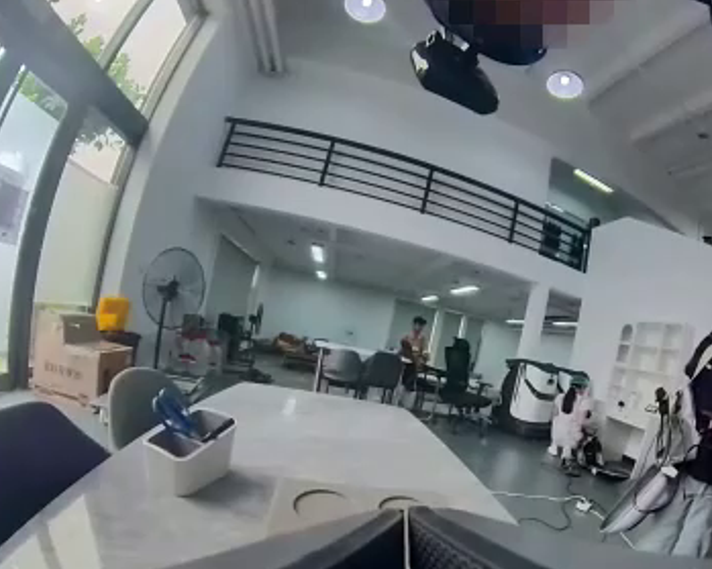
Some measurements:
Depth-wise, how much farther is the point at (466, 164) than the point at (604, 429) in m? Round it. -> 1.8 m
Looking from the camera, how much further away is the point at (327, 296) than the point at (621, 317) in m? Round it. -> 3.8 m
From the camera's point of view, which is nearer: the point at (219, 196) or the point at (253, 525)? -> the point at (253, 525)
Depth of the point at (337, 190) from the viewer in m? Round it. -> 4.2 m
